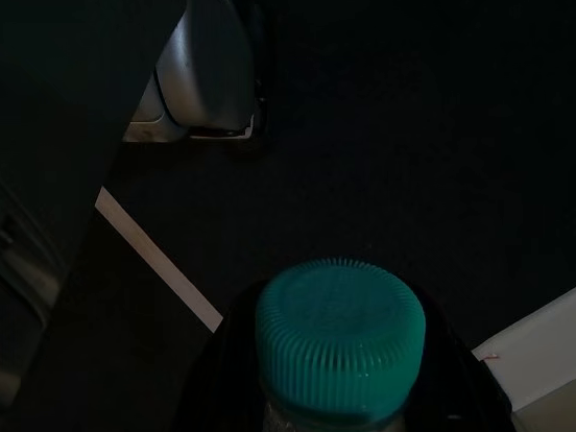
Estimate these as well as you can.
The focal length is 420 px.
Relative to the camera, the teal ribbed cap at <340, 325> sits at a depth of 6.5cm.
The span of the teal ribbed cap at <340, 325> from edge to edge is 2.6cm.
